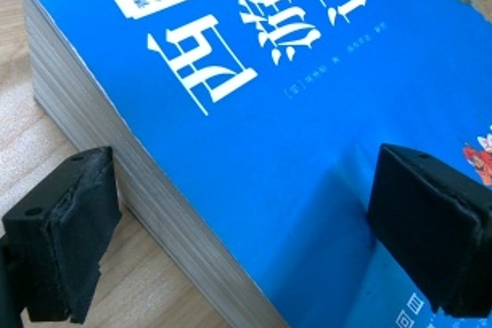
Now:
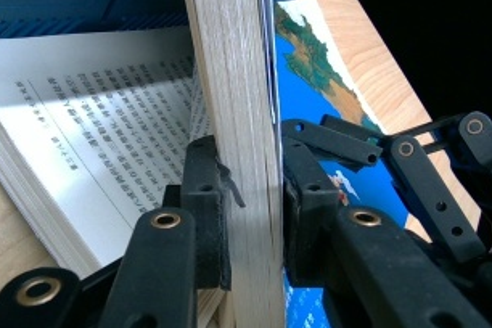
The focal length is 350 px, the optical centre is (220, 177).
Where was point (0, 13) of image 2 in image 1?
out of view
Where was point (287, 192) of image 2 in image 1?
moved
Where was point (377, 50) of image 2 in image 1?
out of view
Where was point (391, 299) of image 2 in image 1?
on the gripper
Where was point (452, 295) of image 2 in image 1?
on the gripper
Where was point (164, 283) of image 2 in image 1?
on the gripper
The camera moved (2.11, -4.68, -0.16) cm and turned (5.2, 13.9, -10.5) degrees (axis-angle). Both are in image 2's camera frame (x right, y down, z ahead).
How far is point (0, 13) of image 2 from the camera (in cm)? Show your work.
Match in image 1: out of view, so can't triangulate
Estimated depth ≈ 12.0 cm
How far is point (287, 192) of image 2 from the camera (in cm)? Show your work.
Match in image 1: it moved, so can't triangulate
Estimated depth ≈ 9.0 cm
